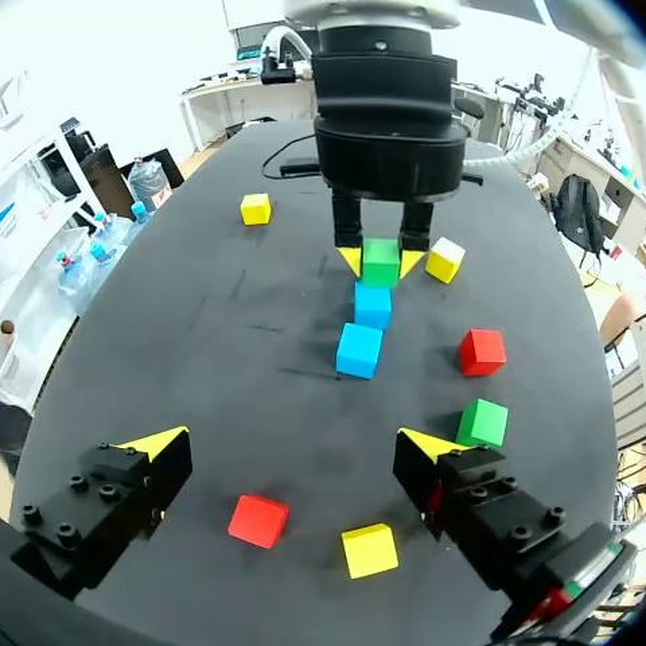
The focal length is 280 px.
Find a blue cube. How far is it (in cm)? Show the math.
Position in the image: (357, 353)
Edges: (352, 374), (364, 327)
Span in pixels = sqrt((364 - 352)**2 + (374 - 327)**2) = 49 px
Actual span ~ 3.7 cm
Distance = focal length * actual span / span in pixels = 280 * 3.7 / 49 = 21.1 cm
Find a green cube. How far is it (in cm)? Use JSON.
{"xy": [381, 256], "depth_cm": 21.3}
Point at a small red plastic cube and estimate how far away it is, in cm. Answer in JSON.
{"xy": [259, 518], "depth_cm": 14.8}
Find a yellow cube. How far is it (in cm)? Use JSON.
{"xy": [369, 545], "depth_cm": 13.0}
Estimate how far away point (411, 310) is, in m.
0.252
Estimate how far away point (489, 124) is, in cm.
156.7
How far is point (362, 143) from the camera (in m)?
0.087
